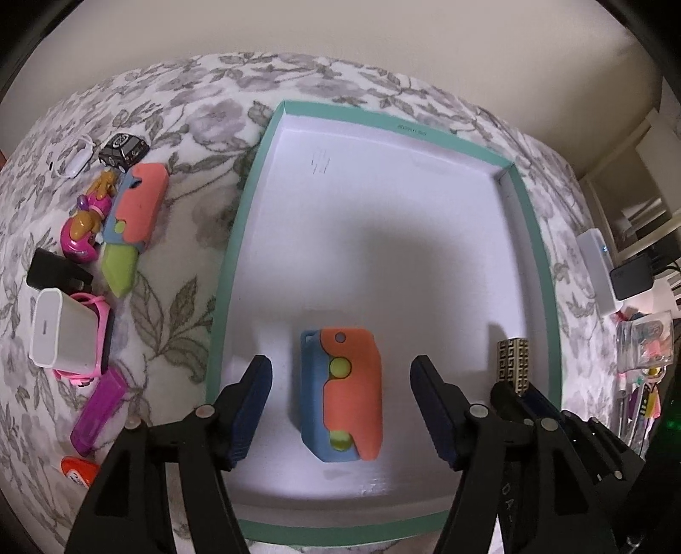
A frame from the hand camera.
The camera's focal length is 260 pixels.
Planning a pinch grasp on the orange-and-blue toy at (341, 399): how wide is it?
4.0 centimetres, roughly.
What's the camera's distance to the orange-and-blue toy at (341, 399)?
I'd say 11.8 centimetres.
